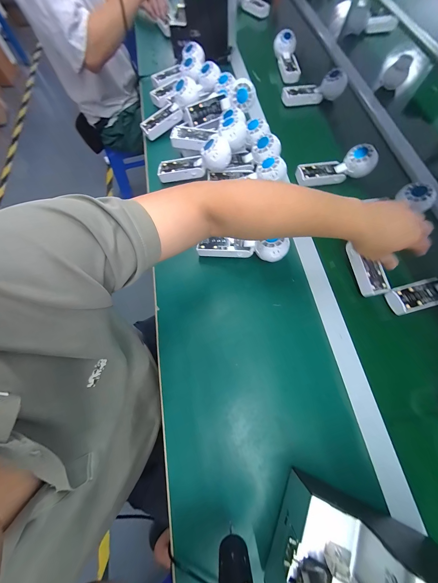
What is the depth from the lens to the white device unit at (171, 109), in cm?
55.0
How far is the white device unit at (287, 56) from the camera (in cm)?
66.7
